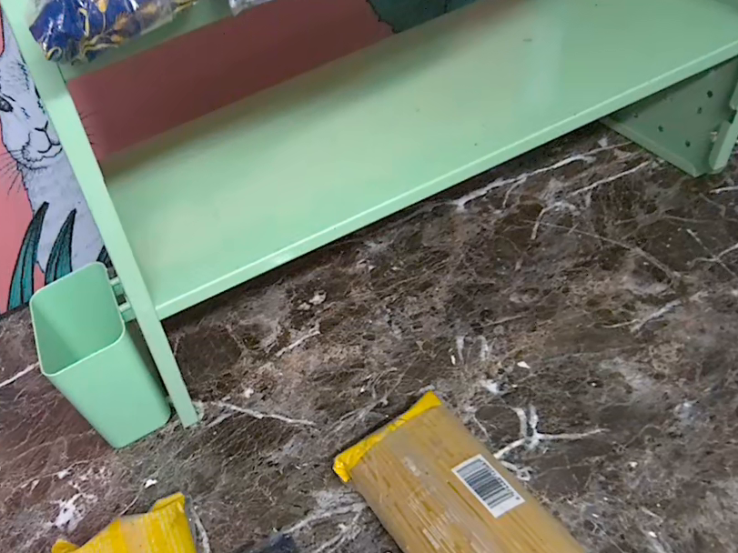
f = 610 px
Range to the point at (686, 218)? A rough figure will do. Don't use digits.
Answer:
Twenty-three inches.
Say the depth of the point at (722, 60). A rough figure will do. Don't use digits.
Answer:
Twenty inches.
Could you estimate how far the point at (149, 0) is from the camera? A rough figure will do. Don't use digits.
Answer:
Ten inches.
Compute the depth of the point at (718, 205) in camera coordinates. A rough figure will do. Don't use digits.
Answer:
Twenty-three inches.
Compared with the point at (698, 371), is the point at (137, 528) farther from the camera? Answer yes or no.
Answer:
No.
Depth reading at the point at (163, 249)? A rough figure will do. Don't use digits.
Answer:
Sixteen inches.
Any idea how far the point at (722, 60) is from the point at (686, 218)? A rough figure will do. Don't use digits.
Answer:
Five inches.
